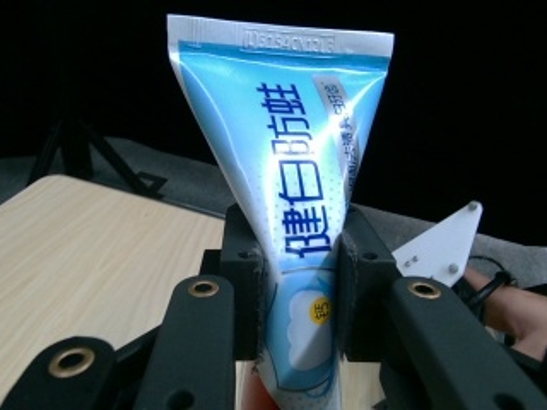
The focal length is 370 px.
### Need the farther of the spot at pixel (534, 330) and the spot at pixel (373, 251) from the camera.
the spot at pixel (534, 330)

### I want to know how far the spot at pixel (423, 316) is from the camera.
~6.5 centimetres

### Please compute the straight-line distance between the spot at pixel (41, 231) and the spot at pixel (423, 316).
~46.4 centimetres

